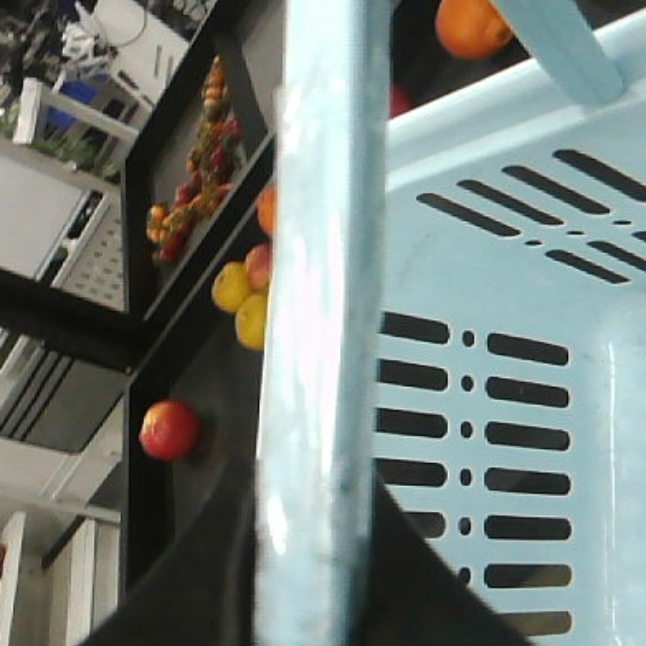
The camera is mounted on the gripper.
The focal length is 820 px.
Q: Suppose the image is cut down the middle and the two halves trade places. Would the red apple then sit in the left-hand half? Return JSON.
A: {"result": "no"}
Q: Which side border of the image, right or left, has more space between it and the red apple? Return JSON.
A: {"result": "right"}
